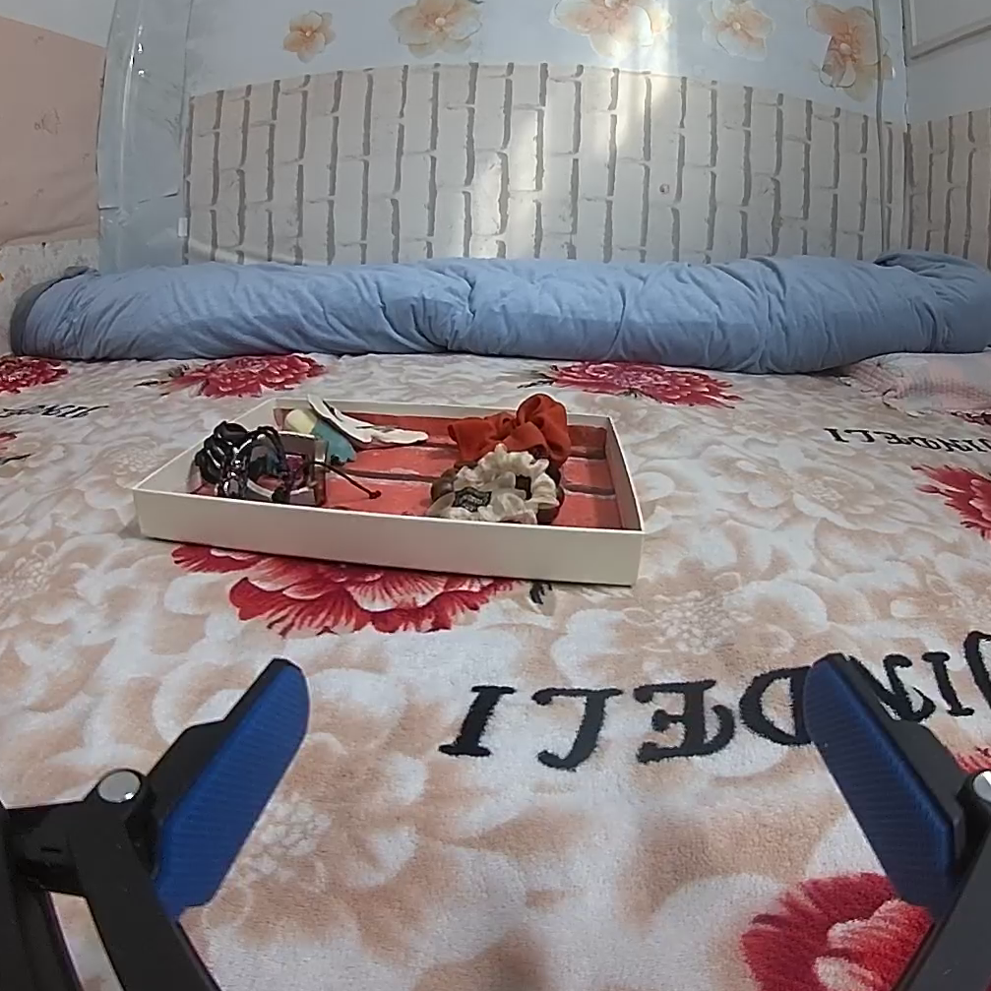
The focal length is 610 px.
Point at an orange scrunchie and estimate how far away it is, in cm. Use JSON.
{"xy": [537, 428], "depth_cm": 48.1}
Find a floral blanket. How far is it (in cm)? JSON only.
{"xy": [559, 859], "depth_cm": 16.6}
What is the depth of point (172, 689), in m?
0.220
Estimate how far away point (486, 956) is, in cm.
12.8
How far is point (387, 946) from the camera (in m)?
0.126
